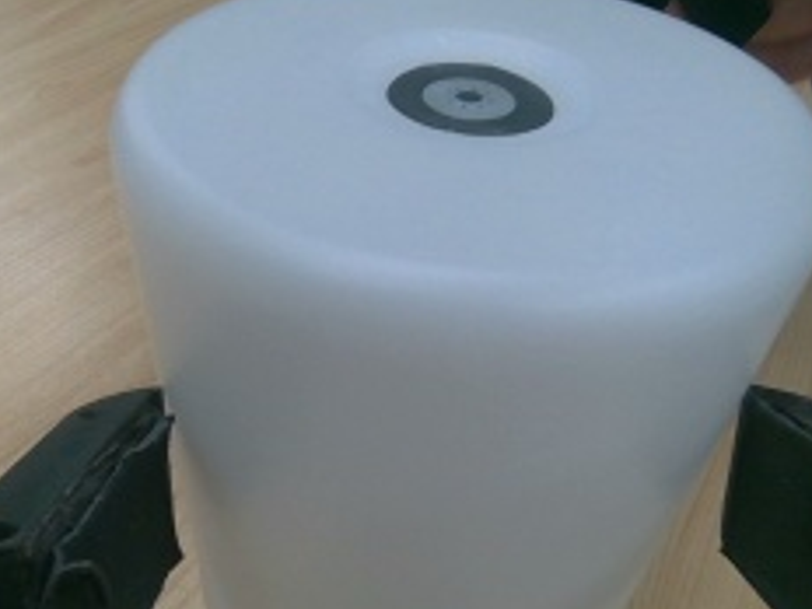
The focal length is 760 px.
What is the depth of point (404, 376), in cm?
7.0
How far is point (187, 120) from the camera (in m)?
0.070
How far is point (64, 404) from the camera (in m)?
0.212
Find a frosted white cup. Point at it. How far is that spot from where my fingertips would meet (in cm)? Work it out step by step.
Where the fingertips would meet: pixel (432, 439), depth ~ 11.4 cm
Frosted white cup: pixel (467, 309), depth ~ 5.7 cm
Forward = object depth - fingertip depth = 5.7 - 11.4 = -5.7 cm
Right of the fingertips ~ -0.2 cm
Down from the fingertips ~ -1.3 cm
Straight-line distance = sqrt(forward**2 + right**2 + down**2) = sqrt((-5.7)**2 + (-0.2)**2 + (-1.3)**2) = 5.8 cm
